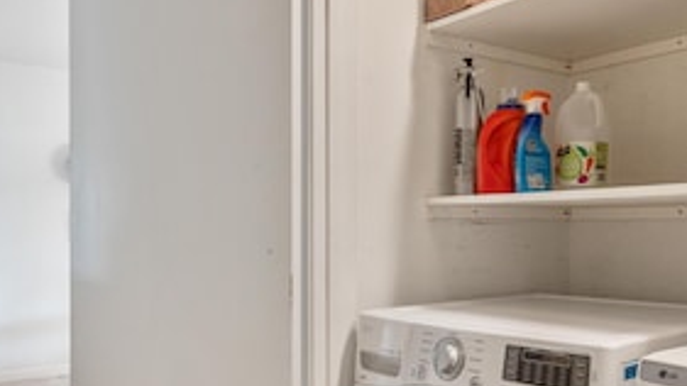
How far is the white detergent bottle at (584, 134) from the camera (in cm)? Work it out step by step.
Edge pixels: (581, 80), (581, 187)
Physical size: about 27.4 cm
Size in the image = 187 - 80 = 107 px
Focal length: about 660 px
Depth = focal length * physical size / size in the image = 660 * 27.4 / 107 = 169.0 cm
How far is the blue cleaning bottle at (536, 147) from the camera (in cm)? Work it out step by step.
Edge pixels: (534, 90), (533, 192)
Physical size: about 25.5 cm
Size in the image = sqrt((534 - 533)^2 + (192 - 90)^2) = 102 px
Depth = focal length * physical size / size in the image = 660 * 25.5 / 102 = 165.0 cm
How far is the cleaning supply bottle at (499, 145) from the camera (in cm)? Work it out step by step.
Edge pixels: (507, 97), (495, 194)
Physical size: about 25.0 cm
Size in the image = sqrt((507 - 495)^2 + (194 - 97)^2) = 98 px
Depth = focal length * physical size / size in the image = 660 * 25.0 / 98 = 168.4 cm
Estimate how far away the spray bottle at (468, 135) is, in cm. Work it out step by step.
Edge pixels: (472, 57), (465, 195)
Physical size: about 36.6 cm
Size in the image = sqrt((472 - 465)^2 + (195 - 57)^2) = 138 px
Depth = focal length * physical size / size in the image = 660 * 36.6 / 138 = 175.0 cm
